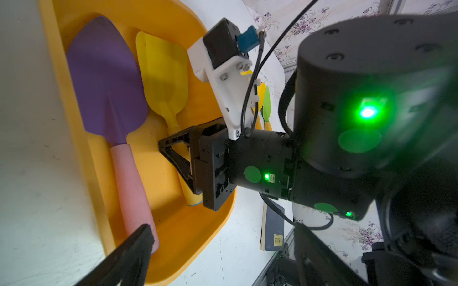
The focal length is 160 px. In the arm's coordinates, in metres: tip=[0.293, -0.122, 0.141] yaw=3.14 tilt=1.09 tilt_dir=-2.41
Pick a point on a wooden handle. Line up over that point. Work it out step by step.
Wooden handle: at (136, 210)
Going straight down, the gripper lands at: (134, 207)
Offset right in the image: about 0.002 m
Offset up in the image: about -0.003 m
Image right, in the arm's axes = (cos(yaw), sin(yaw)) = (cos(3.14), sin(3.14)) = (-1.000, 0.002)
Image up, in the arm's axes = (-sin(yaw), cos(yaw)) = (-0.002, -1.000)
Move = offset right * image right + offset up * image up = 0.002 * (-1.000, 0.002) + (-0.003) * (-0.002, -1.000) = (-0.002, 0.003) m
Target = tip + move = (0.293, -0.122) + (-0.002, 0.003) = (0.291, -0.119) m
Length of the move = sqrt((-0.002)^2 + 0.003^2) = 0.004 m
Lined up before the move (within 0.02 m)? 0.004 < 0.02, so yes
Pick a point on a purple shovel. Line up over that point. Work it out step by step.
Purple shovel: at (102, 63)
Going straight down, the gripper lands at: (134, 207)
Offset right in the image: about -0.035 m
Offset up in the image: about 0.130 m
Image right, in the arm's axes = (cos(yaw), sin(yaw)) = (cos(3.14), sin(3.14)) = (-1.000, 0.002)
Image up, in the arm's axes = (-sin(yaw), cos(yaw)) = (-0.002, -1.000)
Move = offset right * image right + offset up * image up = -0.035 * (-1.000, 0.002) + 0.130 * (-0.002, -1.000) = (0.035, -0.130) m
Target = tip + move = (0.293, -0.122) + (0.035, -0.130) = (0.328, -0.252) m
Length of the move = sqrt(0.035^2 + (-0.130)^2) = 0.135 m
Lined up before the move (within 0.02 m)? 0.135 >= 0.02, so no
